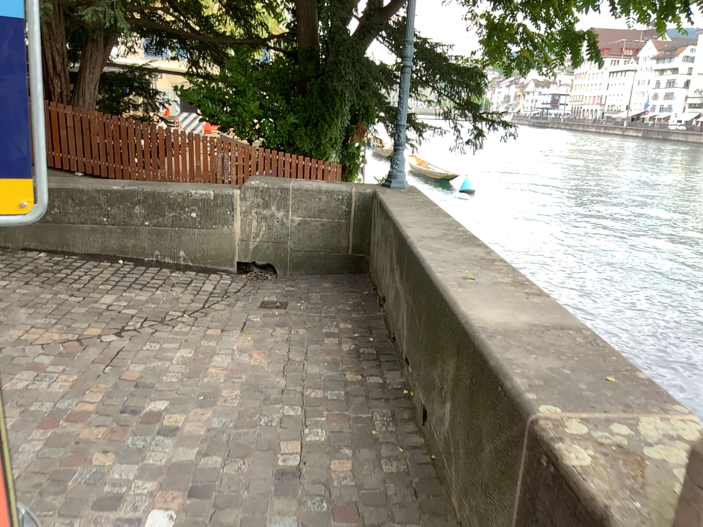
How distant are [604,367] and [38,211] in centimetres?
163

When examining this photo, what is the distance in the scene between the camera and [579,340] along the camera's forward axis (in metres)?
1.90

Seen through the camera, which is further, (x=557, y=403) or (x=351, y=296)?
(x=351, y=296)

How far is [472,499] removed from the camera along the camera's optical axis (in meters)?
1.83

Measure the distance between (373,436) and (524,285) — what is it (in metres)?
0.93

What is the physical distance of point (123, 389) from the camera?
9.37ft

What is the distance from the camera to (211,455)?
2.35 metres

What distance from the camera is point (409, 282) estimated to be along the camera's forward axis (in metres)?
3.19

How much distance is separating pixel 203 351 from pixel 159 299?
42.2 inches

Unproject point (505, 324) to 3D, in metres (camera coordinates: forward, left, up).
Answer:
(2.01, -0.55, -0.21)

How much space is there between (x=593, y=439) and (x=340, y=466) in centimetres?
124

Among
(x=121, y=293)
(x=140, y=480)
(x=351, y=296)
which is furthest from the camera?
(x=351, y=296)

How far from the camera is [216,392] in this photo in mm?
2895

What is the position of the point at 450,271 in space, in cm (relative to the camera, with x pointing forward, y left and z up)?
(263, -47, -4)

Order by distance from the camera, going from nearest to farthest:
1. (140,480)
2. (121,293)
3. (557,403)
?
(557,403), (140,480), (121,293)

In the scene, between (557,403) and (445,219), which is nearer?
(557,403)

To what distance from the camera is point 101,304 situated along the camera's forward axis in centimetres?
403

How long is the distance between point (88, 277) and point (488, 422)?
379cm

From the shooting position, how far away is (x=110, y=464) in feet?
7.43

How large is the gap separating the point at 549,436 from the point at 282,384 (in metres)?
1.89

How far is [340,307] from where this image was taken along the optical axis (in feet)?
14.5

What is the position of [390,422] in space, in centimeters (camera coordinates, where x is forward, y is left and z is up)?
(272, -21, -74)
